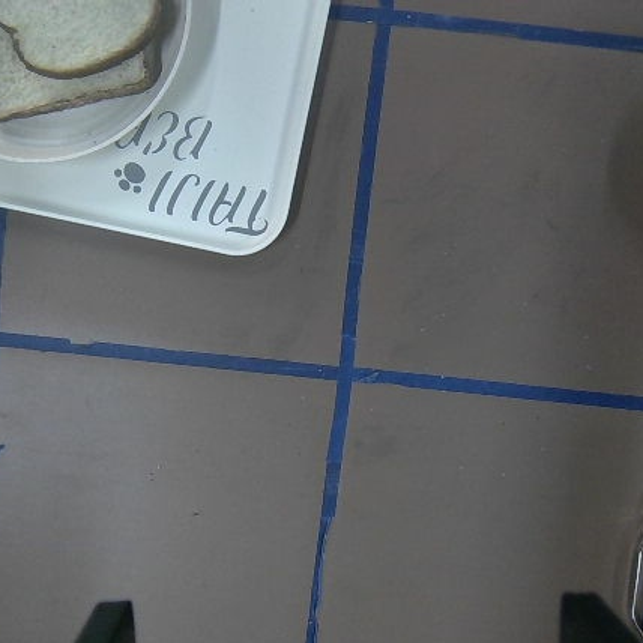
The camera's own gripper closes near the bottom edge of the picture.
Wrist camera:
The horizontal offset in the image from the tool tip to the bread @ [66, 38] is 16.2 cm left.
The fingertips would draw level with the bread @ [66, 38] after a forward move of 32.2 cm.
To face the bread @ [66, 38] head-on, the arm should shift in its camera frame up.
